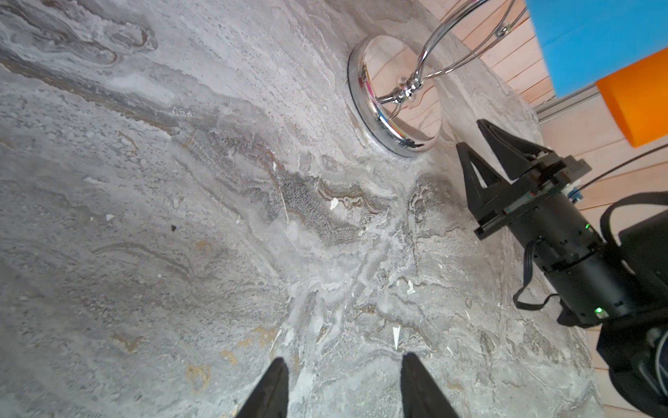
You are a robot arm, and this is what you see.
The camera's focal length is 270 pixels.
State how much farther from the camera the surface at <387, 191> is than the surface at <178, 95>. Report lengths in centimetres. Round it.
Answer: 10 centimetres
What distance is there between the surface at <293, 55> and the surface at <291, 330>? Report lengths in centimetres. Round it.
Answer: 24 centimetres
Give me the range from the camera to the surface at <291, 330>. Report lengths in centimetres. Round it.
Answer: 20 centimetres
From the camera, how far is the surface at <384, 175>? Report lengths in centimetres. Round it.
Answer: 30 centimetres
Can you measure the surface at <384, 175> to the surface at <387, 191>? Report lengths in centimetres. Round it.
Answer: 2 centimetres
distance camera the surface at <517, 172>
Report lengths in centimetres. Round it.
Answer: 25 centimetres
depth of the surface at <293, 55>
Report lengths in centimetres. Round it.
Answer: 27 centimetres
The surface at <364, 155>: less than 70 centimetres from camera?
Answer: yes
